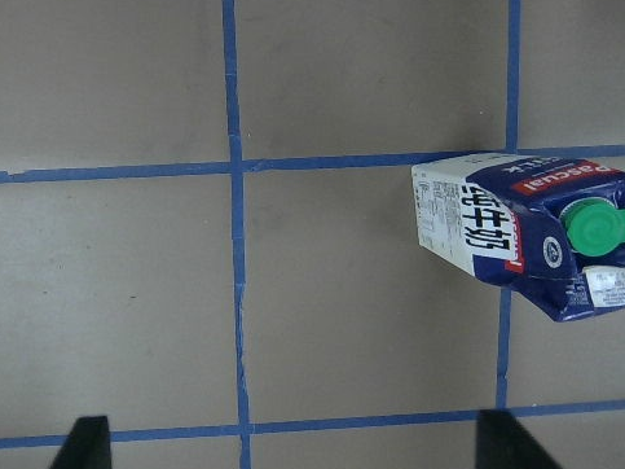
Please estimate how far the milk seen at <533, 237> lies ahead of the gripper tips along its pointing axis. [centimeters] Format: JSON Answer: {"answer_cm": 20.0}
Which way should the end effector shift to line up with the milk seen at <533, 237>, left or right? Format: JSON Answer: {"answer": "right"}
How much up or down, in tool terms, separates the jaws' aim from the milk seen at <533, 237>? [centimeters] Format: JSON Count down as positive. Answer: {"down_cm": -2.3}
